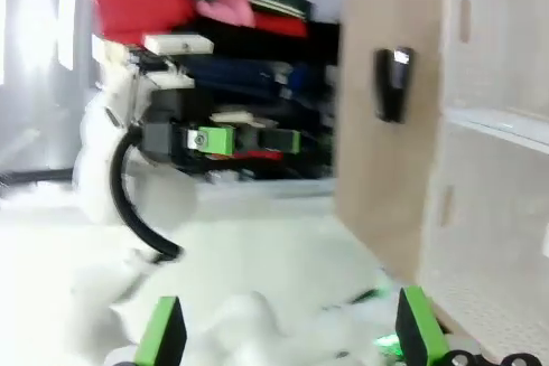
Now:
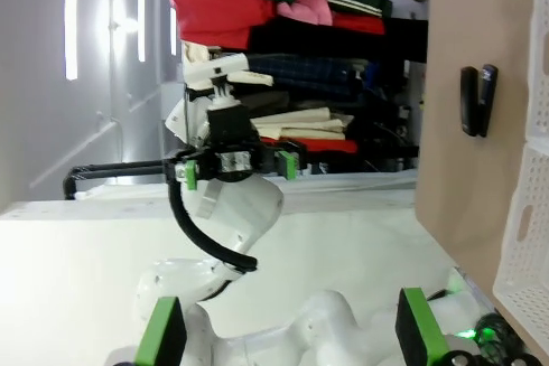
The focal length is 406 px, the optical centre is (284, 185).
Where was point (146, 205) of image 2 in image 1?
[67, 213]
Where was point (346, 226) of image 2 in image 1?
[269, 232]
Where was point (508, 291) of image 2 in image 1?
[434, 282]
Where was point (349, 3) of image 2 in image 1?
[270, 4]
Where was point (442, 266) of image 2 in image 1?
[367, 268]
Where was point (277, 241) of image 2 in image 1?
[198, 248]
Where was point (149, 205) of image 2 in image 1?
[68, 213]
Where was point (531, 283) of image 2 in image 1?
[458, 272]
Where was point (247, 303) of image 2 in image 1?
hidden
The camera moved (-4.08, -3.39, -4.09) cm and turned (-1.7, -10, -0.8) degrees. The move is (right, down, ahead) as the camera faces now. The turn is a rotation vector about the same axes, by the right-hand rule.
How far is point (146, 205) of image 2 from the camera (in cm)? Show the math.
In image 1: (67, 213)
Lens distortion: too large to triangulate
Estimated depth ~ 188.6 cm
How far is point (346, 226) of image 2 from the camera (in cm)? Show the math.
In image 1: (269, 232)
Lens distortion: small
With the camera's turn undone = (269, 232) rotated by (1.7, 10, 0.8) degrees = (340, 220)
Parallax in x = 340 - 346 = -6 px, too small to triangulate
Estimated depth ~ 197.1 cm
